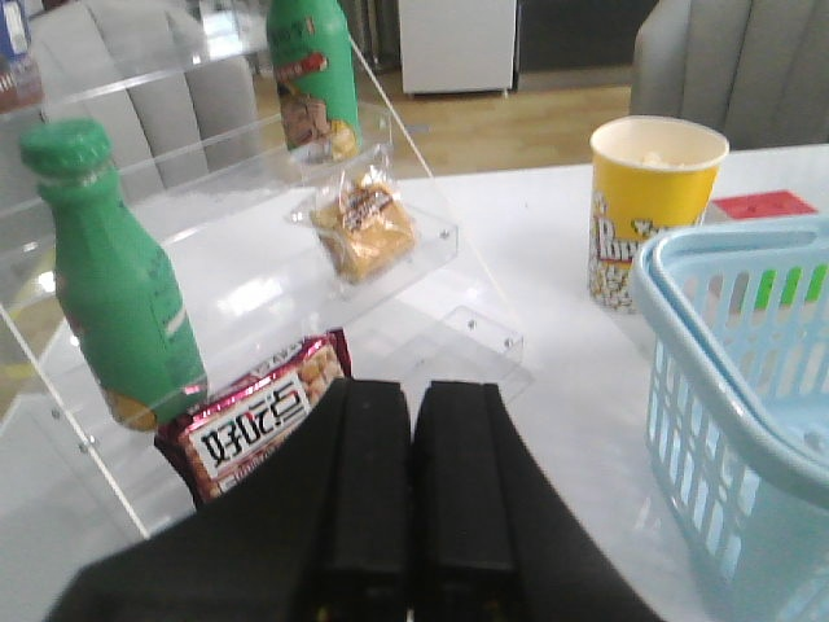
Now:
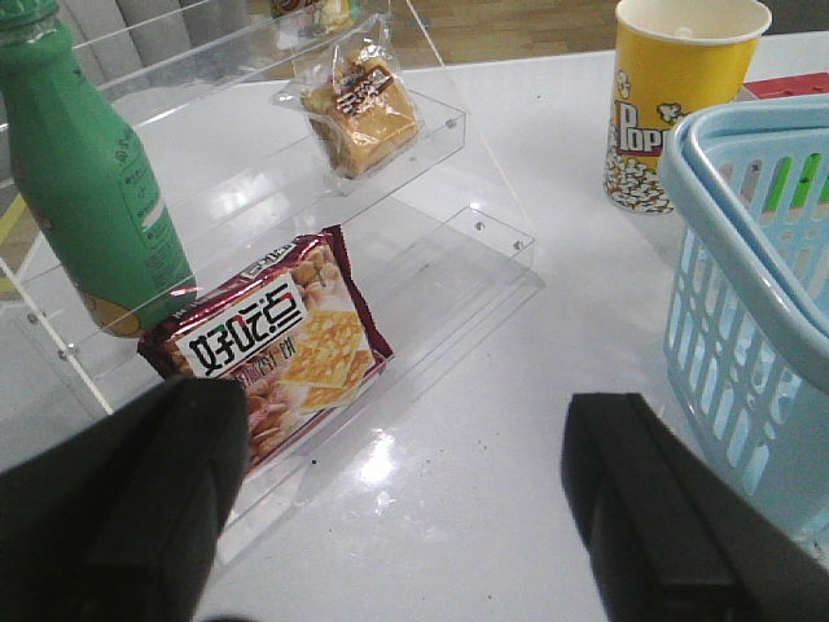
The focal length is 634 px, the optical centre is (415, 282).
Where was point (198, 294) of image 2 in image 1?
[210, 392]
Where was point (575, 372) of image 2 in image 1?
[565, 463]
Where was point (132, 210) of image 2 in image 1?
[158, 318]
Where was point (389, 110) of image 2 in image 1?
[389, 226]
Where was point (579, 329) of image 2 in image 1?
[566, 426]
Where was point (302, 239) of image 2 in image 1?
[308, 340]
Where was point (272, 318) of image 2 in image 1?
[278, 413]
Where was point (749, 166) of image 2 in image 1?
[711, 280]
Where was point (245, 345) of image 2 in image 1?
[252, 439]
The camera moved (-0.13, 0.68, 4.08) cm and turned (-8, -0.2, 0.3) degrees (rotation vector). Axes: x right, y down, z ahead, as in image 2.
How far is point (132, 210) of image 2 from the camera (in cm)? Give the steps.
Match in image 1: (158, 318)
Lens distortion: small
Corrected for the turn = (158, 318) rotated by (8, 0.2, -0.3) degrees = (160, 231)
Disparity in x = 160 - 132 = 28 px
Pixels from centre = 160 - 415 = -255 px
Depth = (focal length * move right - pixels from centre * move ahead) / disparity = (634 * (-0.13) - (-255) * 4.08) / 28 = (-82.42 - (-1040.4)) / 28 = 957.98 / 28 = 34.2 cm
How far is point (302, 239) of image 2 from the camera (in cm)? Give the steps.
Match in image 1: (308, 340)
Lens distortion: small
Corrected for the turn = (308, 340) rotated by (8, 0.2, -0.3) degrees = (311, 252)
Disparity in y = 252 - 239 = 13 px
Pixels from centre = 252 - 282 = -30 px
Depth = (focal length * move down - pixels from centre * move ahead) / disparity = (634 * 0.68 - (-30) * 4.08) / 13 = (431.12 - (-122.4)) / 13 = 553.52 / 13 = 42.6 cm
